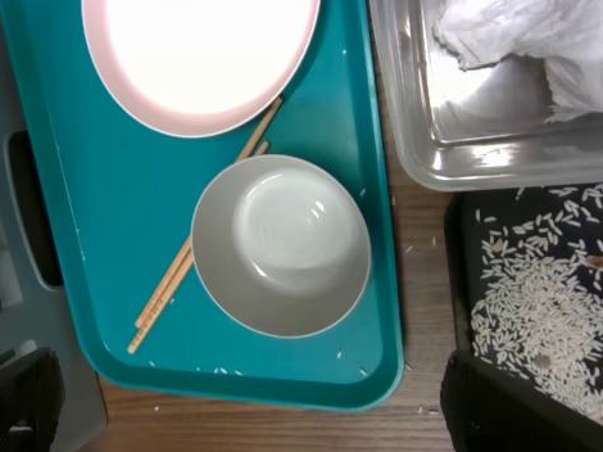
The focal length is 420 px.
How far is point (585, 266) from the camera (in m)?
0.24
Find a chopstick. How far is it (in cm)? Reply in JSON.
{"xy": [149, 308], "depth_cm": 37.7}
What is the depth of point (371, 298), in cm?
29.2
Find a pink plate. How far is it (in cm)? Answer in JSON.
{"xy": [198, 49], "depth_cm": 30.6}
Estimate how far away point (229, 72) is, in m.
0.30
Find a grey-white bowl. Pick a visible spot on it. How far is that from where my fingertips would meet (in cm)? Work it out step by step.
Where the fingertips would meet: pixel (249, 372), depth ≈ 9.5 cm
Grey-white bowl: pixel (281, 242), depth ≈ 30.8 cm
Forward = object depth − fingertip depth = 30.8 − 9.5 = 21.3 cm
Right of the fingertips ≈ 2.3 cm
Down from the fingertips ≈ -1.8 cm
Total distance = √(forward² + right² + down²) = √(21.3² + 2.3² + (-1.8)²) = 21.5 cm
